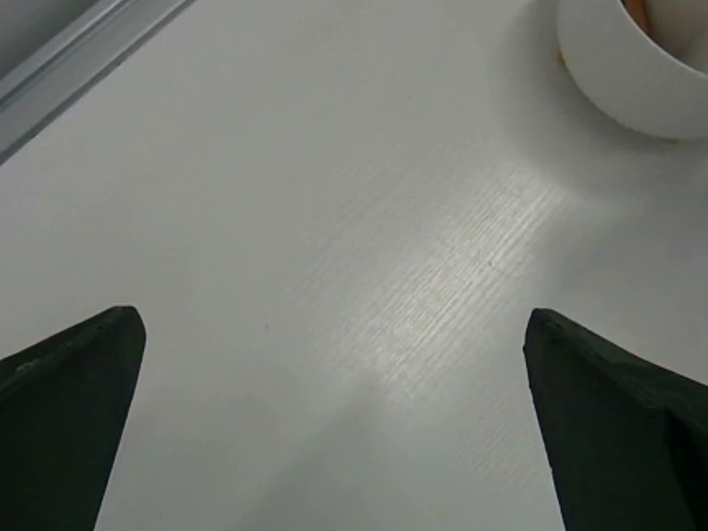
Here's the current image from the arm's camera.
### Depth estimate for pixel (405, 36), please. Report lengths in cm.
Pixel (405, 36) sits about 41 centimeters away.

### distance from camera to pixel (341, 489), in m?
Pixel (341, 489) sits about 0.35 meters away.

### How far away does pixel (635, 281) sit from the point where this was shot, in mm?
About 387 millimeters from the camera.

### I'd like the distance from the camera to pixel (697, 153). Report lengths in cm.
The depth is 41 centimeters.

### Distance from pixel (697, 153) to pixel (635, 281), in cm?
I get 10 centimeters.

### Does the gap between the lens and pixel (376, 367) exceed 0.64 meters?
No.

